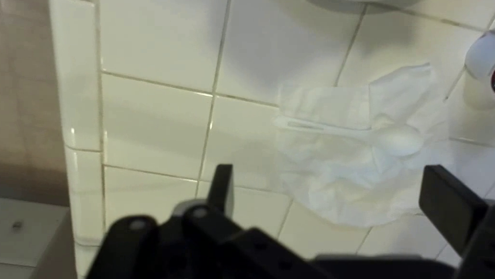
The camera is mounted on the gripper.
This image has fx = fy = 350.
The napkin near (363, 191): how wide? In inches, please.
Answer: 7.1 in
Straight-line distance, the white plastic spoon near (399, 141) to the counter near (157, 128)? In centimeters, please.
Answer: 24.7 cm
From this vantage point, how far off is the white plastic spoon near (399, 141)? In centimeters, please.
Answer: 36.4 cm
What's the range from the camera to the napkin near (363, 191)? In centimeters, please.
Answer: 40.7 cm
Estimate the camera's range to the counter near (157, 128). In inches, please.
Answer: 13.9 in
